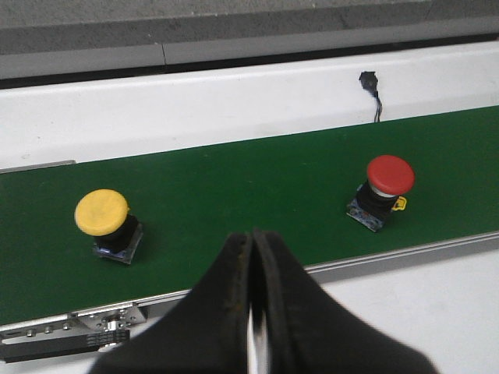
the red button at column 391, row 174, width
~3.8 cm.
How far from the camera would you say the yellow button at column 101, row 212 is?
~29.3 cm.
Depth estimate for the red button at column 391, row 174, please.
~32.1 cm.
